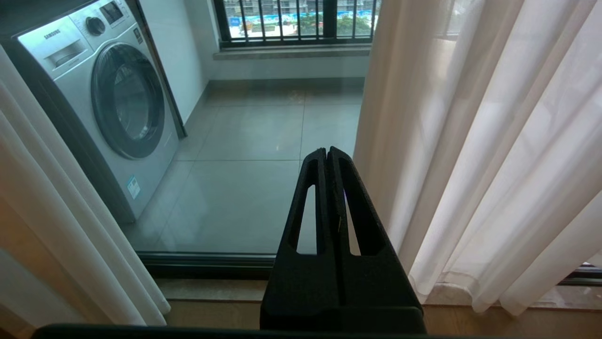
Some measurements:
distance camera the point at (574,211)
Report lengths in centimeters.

Close to 61.3 cm.

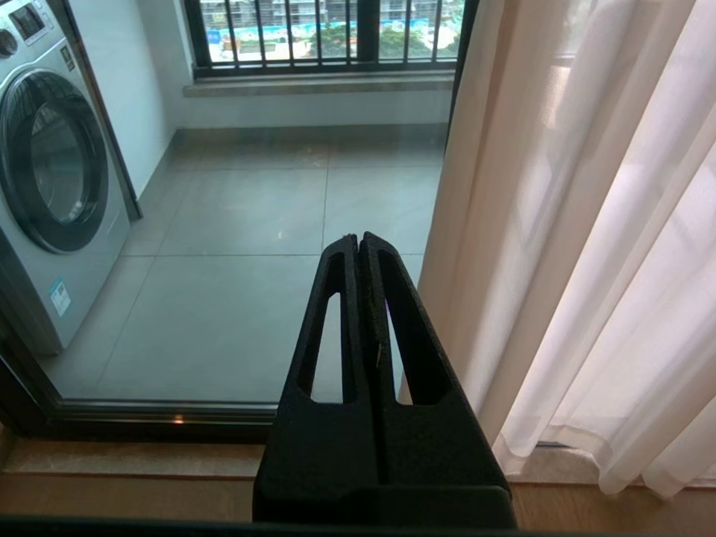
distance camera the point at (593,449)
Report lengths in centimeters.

Close to 93.2 cm.

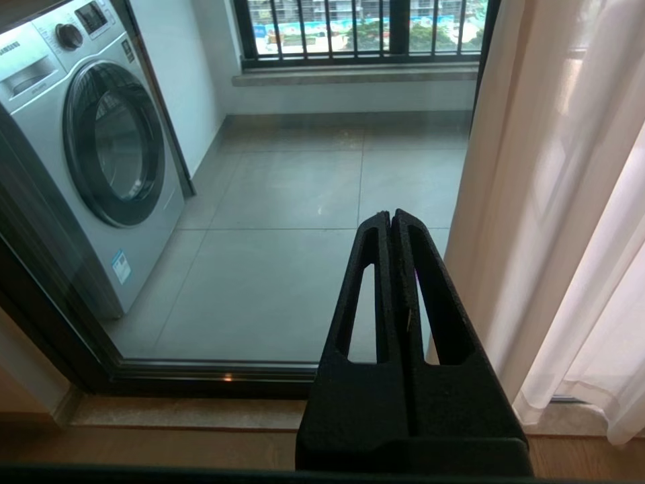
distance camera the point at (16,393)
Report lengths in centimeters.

Close to 93.7 cm.

